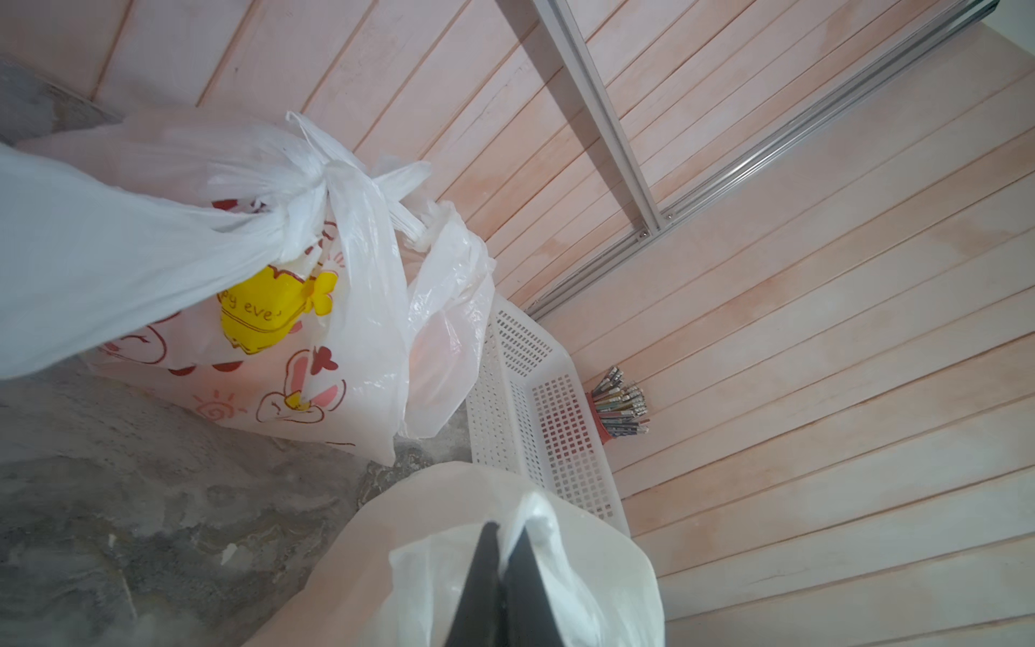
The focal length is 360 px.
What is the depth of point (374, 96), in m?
0.431
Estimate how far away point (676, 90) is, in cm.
56.5
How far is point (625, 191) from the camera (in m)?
0.704
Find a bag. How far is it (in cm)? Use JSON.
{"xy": [285, 358], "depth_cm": 23.9}
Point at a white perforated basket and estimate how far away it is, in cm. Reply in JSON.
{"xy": [530, 416], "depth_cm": 67.5}
